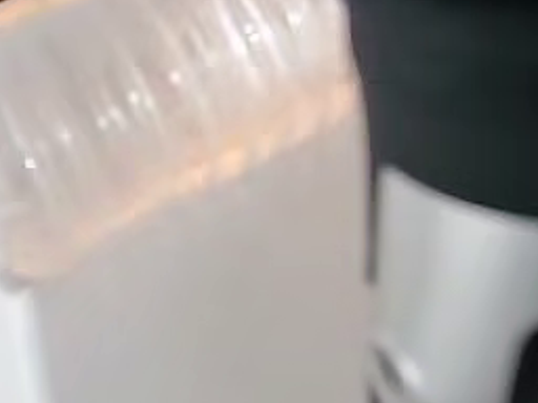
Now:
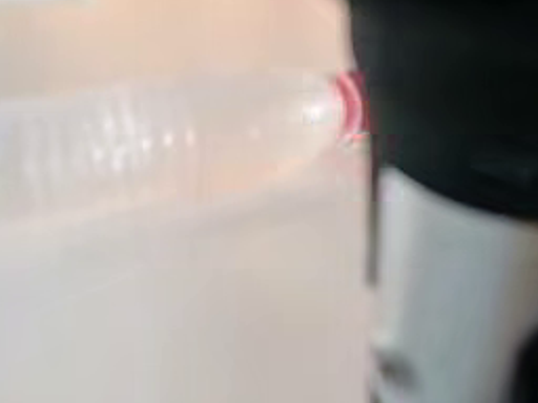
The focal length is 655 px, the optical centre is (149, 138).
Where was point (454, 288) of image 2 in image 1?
on the gripper
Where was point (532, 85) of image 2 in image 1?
on the gripper
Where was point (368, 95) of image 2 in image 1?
on the gripper
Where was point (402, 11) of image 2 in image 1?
on the gripper
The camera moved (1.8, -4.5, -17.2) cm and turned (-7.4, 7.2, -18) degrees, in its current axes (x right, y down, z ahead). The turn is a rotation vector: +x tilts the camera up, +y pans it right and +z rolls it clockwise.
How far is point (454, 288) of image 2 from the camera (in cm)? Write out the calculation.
Same point in image 1: it moves with the camera, so can't triangulate
Depth by eye ≈ 7.2 cm
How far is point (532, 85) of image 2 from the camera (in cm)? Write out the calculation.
Same point in image 1: it moves with the camera, so can't triangulate
Depth by eye ≈ 5.8 cm
